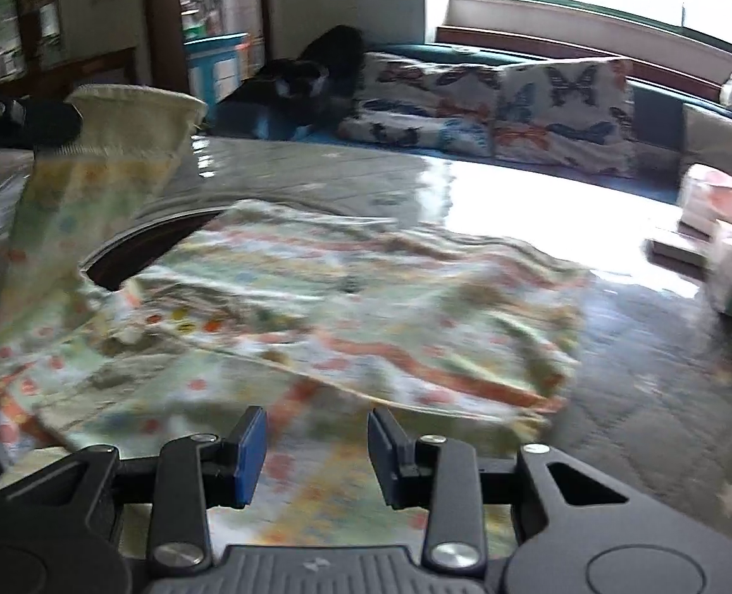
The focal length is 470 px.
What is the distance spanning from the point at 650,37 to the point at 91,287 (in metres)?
2.847

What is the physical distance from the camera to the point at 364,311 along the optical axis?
313mm

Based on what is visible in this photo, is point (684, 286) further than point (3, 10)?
No

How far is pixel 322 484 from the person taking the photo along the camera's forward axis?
194 mm

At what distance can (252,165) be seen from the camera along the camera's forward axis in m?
0.570

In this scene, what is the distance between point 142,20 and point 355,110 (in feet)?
5.062

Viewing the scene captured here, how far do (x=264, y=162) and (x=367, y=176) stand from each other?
0.473 ft

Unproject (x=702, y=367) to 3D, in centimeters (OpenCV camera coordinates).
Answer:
(24.4, 4.8, 27.2)

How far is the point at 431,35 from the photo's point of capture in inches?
78.48

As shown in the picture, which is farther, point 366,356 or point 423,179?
point 423,179

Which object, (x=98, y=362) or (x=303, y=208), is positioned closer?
(x=98, y=362)

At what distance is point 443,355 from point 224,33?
4.428 meters

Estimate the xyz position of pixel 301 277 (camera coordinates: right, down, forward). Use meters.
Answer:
(-0.049, -0.015, 0.356)

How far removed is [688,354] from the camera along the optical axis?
28.4 centimetres

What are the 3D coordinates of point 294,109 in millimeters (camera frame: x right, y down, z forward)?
(-241, -665, 1554)

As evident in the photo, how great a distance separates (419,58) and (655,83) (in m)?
1.126

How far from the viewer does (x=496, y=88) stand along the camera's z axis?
1710 mm

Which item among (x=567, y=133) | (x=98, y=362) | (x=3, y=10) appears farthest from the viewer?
(x=3, y=10)

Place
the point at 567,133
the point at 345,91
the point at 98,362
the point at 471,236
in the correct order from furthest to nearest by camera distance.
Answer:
the point at 345,91
the point at 567,133
the point at 471,236
the point at 98,362

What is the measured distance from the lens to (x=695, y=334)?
0.996 feet

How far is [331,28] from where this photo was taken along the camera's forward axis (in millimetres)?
1990

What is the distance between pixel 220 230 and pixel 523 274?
26.7cm

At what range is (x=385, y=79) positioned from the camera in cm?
183.1
